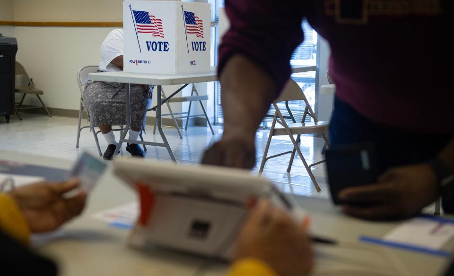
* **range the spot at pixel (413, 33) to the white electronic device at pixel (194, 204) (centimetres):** 51
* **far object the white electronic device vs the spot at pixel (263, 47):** spot at pixel (263, 47)
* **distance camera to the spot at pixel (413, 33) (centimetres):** 143
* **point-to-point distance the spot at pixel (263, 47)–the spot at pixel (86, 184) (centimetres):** 42
